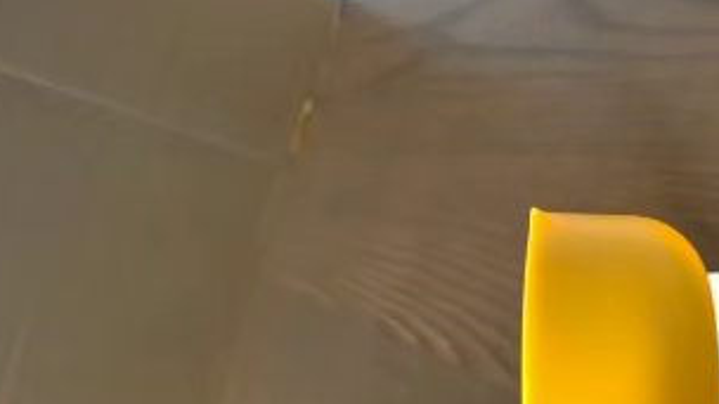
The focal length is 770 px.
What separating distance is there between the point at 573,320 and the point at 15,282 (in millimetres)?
853

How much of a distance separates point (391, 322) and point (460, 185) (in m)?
0.119

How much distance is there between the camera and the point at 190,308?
929 millimetres

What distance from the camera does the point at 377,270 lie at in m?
0.642

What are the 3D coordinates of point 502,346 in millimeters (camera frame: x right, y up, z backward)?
(85, -86, -446)

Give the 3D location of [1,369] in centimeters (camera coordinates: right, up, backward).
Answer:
(-36.8, -17.9, -86.8)

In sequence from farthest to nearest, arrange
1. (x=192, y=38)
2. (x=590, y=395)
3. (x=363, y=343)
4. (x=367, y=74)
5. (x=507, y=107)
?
1. (x=192, y=38)
2. (x=367, y=74)
3. (x=363, y=343)
4. (x=507, y=107)
5. (x=590, y=395)

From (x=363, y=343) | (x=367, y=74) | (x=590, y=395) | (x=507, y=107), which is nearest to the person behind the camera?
(x=590, y=395)

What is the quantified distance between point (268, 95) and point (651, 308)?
863mm

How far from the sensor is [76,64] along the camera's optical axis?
34.73 inches

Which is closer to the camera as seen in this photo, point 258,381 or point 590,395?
point 590,395

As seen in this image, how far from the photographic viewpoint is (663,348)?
0.108m

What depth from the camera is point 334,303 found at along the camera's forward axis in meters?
0.706

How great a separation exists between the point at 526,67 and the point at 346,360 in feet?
0.924

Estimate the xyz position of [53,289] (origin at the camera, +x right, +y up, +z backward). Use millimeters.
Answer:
(-319, -96, -882)

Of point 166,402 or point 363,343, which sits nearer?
point 363,343

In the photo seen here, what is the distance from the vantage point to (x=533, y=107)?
0.499m

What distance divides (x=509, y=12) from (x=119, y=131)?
492mm

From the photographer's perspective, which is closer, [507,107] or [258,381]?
[507,107]

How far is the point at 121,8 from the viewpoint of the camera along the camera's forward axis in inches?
35.26

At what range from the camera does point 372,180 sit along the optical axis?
71.5 centimetres

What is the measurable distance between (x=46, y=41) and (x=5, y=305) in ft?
0.904

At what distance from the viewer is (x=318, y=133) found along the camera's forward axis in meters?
0.907
